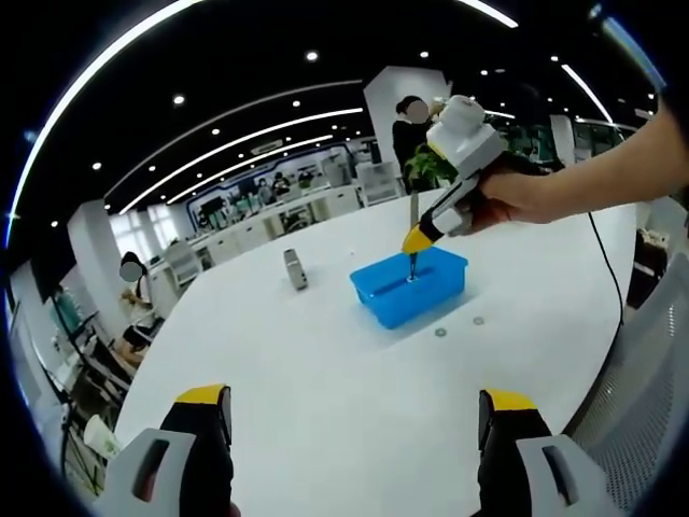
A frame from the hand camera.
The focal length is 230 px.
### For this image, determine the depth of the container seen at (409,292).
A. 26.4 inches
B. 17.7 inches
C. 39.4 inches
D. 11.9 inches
D. 11.9 inches

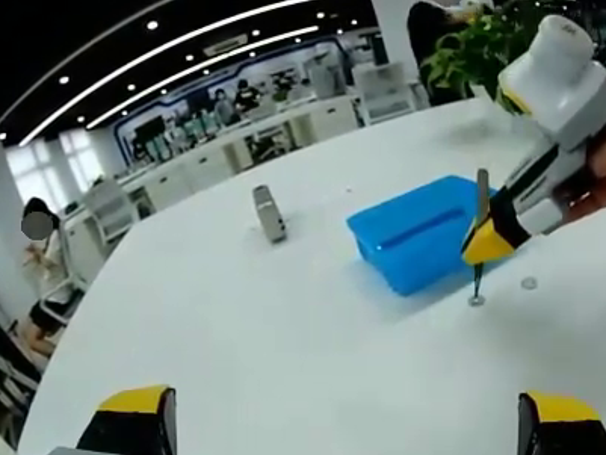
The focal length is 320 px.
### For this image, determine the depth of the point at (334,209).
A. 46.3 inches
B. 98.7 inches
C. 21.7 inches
C. 21.7 inches

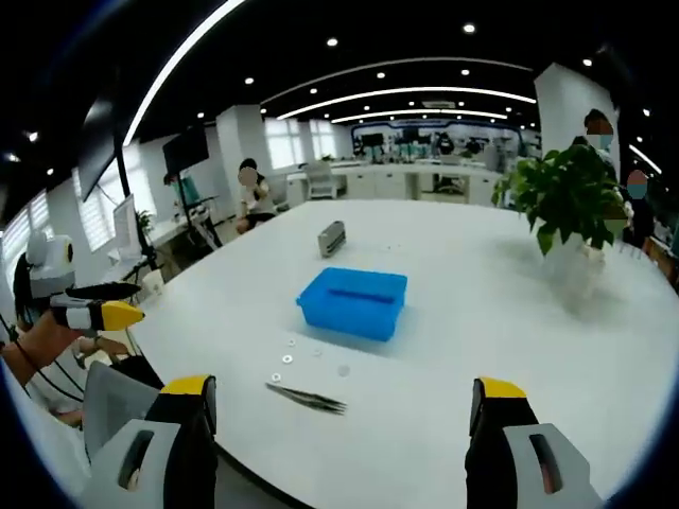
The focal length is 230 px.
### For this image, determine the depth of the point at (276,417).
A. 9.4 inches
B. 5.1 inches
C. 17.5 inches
A. 9.4 inches

